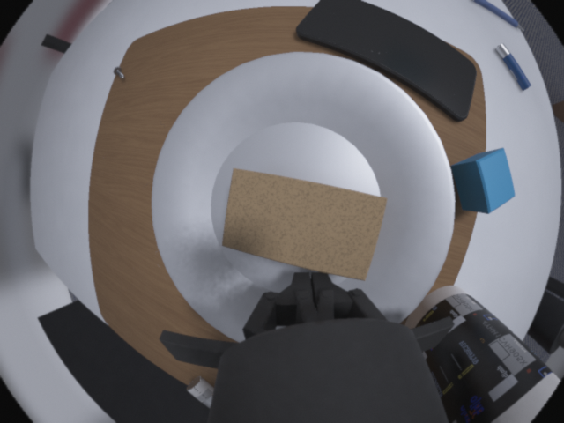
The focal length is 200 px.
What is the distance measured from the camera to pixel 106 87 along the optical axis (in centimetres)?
16.9

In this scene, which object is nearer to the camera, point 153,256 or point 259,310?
point 259,310

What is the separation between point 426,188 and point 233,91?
13.3 centimetres

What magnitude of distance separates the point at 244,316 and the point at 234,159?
0.11 metres

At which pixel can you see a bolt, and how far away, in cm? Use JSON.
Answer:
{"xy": [117, 71], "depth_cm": 15.2}

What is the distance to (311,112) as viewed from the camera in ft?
0.38

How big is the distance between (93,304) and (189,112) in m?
0.37

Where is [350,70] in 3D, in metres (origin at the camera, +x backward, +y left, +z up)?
(-0.094, -0.040, 0.083)

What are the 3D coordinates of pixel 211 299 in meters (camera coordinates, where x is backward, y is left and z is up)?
(-0.132, 0.051, -0.064)

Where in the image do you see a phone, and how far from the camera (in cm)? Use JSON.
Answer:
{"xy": [394, 50], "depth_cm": 9.5}

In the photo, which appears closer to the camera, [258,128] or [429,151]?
[429,151]

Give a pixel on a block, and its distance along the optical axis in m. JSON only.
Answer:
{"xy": [484, 181], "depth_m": 0.073}

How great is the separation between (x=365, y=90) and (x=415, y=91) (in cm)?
4.6

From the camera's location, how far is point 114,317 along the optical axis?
0.665 feet

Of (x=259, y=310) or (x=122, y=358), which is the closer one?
(x=259, y=310)

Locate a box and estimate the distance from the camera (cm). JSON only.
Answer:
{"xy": [303, 223], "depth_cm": 9.2}

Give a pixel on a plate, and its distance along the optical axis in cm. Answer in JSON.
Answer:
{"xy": [307, 141], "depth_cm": 12.0}

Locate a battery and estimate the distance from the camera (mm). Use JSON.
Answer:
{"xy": [201, 390], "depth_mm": 150}

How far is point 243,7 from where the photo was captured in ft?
0.40

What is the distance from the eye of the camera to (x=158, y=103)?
0.484ft

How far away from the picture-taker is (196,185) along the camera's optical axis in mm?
134

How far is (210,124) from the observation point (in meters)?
0.12

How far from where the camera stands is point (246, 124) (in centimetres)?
12.4
